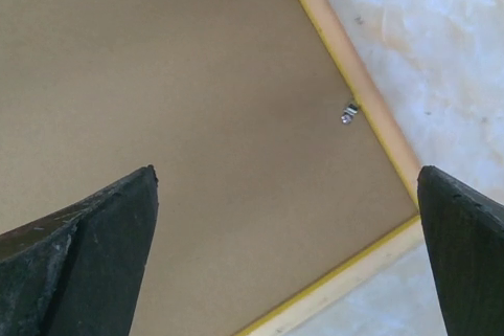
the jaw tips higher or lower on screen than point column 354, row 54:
lower
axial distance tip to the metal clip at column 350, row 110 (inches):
5.2
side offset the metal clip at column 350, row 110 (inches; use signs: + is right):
1.6
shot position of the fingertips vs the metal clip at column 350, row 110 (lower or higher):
lower
